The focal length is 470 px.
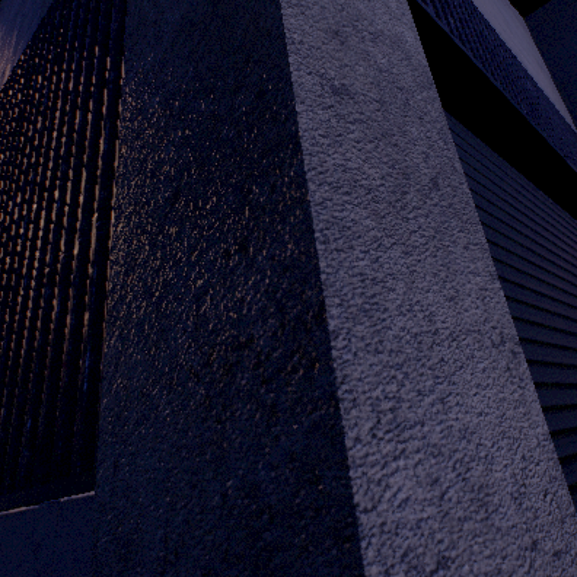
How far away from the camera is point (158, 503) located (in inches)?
34.7

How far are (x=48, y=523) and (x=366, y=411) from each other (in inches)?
58.1

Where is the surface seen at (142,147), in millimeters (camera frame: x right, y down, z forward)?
(-380, -376, 1237)

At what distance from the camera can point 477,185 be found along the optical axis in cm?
253

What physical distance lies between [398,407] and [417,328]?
0.54 ft

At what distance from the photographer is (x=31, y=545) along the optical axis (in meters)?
1.76

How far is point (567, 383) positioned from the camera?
7.80ft

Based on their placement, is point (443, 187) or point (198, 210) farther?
point (443, 187)

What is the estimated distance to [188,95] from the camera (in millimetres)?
1094

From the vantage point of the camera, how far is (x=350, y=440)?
60 centimetres

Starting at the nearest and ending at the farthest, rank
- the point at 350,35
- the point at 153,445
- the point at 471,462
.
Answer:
the point at 471,462 → the point at 153,445 → the point at 350,35

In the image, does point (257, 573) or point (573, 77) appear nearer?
point (257, 573)

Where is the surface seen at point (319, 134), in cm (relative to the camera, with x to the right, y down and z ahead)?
(6, -28, 80)

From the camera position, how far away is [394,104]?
1.10 m

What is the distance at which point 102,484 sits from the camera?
1045mm

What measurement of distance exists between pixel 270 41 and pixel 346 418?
28.0 inches

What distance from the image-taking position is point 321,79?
34.6 inches

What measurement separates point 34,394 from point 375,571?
6.06 feet

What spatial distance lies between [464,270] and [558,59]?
7.33 meters

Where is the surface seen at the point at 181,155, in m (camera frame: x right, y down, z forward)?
(-0.24, -0.31, 1.06)

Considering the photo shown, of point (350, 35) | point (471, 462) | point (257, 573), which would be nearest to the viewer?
point (257, 573)

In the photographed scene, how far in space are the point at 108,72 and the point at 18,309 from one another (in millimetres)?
1237

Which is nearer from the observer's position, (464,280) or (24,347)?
(464,280)
